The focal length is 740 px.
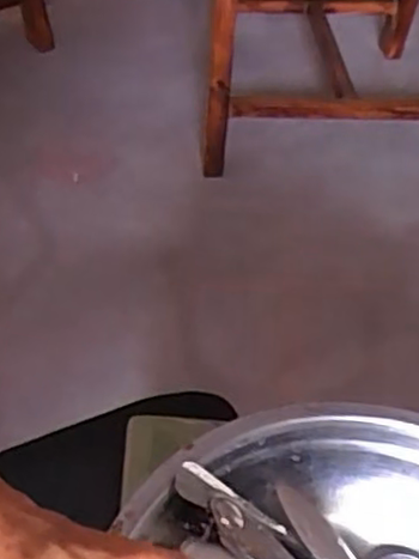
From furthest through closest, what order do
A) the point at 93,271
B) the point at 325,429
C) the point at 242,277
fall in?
the point at 242,277
the point at 93,271
the point at 325,429

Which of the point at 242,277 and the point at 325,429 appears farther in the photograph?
the point at 242,277

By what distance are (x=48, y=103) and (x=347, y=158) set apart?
60.0 cm

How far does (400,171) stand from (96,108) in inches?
23.47

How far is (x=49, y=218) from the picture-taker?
1316 millimetres

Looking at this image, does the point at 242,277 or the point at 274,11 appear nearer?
the point at 242,277

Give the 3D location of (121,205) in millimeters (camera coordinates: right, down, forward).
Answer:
(-155, -132, 1287)

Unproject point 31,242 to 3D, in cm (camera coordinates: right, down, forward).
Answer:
(-32.1, -6.8, 131.0)

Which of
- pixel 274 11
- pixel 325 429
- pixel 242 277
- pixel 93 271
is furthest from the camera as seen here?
pixel 274 11

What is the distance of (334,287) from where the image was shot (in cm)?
136.2

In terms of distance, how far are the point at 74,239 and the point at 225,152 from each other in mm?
320

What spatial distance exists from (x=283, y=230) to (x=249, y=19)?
59.6 cm

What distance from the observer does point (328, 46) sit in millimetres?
1629

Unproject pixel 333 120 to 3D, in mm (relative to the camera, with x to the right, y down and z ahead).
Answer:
(224, -296, 1388)

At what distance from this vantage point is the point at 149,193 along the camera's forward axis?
4.258ft

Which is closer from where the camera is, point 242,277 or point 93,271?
point 93,271

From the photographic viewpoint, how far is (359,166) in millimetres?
1393

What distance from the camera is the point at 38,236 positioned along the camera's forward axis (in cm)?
130.6

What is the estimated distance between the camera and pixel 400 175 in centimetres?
138.7

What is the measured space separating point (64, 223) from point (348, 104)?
22.11 inches

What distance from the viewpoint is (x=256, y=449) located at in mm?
400

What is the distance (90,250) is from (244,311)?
1.108 feet

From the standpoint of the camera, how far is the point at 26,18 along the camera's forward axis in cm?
164.9
